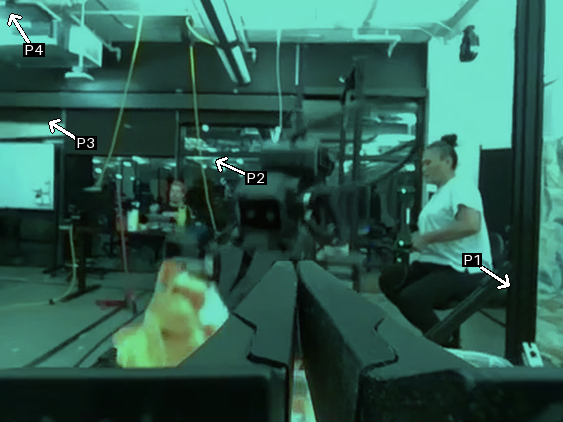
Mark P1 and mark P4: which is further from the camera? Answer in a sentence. Of mark P1 and mark P4, the camera is farther from mark P4.
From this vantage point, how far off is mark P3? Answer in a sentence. The photo places mark P3 at a depth of 467 centimetres.
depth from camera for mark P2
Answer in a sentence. From the viewpoint of this photo, mark P2 is 471 centimetres away.
